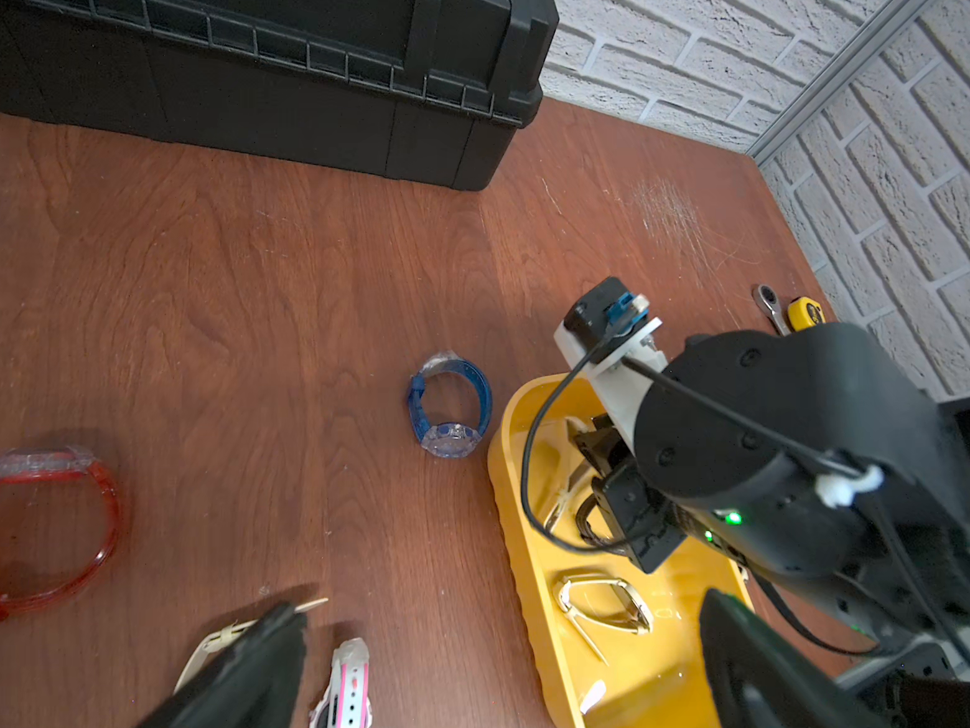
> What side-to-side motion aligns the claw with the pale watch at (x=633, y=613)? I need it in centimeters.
The sideways correction needed to align the end effector with the pale watch at (x=633, y=613) is 9.6 cm right.
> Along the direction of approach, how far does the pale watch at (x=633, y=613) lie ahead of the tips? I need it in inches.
Counting only the direction the gripper points, the pale watch at (x=633, y=613) is ahead of the jaw tips by 5.8 in.
